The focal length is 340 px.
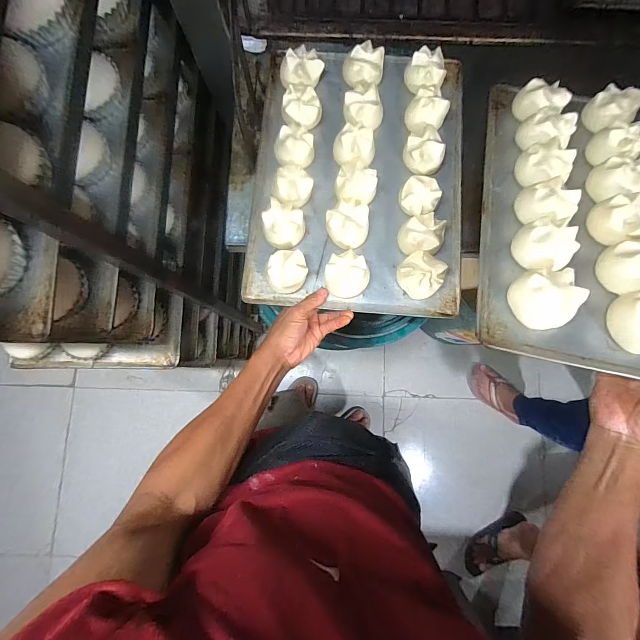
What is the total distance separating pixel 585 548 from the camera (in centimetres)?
33.2

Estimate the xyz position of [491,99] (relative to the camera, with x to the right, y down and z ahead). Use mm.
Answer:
(271, -348, 527)

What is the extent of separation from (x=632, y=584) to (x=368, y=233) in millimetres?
496

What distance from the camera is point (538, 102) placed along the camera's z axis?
1.541 ft

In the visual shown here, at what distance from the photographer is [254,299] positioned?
511 millimetres

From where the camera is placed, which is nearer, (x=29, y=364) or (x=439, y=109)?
(x=439, y=109)

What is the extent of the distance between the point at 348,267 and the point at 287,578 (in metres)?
0.357

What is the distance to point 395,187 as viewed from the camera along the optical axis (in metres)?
0.554

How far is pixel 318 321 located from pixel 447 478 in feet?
3.452

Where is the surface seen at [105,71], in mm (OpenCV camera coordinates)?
(-308, -360, 504)

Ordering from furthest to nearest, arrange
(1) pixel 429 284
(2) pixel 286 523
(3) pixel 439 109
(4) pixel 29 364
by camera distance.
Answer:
(4) pixel 29 364 → (3) pixel 439 109 → (1) pixel 429 284 → (2) pixel 286 523

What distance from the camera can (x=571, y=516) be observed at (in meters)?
0.352

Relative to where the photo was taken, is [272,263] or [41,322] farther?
[272,263]

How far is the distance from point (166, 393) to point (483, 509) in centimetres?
127.1

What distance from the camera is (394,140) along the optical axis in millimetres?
571

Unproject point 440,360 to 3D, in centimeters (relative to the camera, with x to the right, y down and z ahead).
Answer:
(47.0, 15.6, 130.1)

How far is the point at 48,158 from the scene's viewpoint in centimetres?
39.5

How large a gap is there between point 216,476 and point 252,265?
0.954 ft

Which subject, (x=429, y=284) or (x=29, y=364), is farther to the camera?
(x=29, y=364)

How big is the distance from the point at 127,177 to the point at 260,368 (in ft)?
1.115

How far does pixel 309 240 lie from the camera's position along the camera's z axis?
0.528 m

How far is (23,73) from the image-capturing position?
1.274 feet

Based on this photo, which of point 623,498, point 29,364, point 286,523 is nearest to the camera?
point 286,523
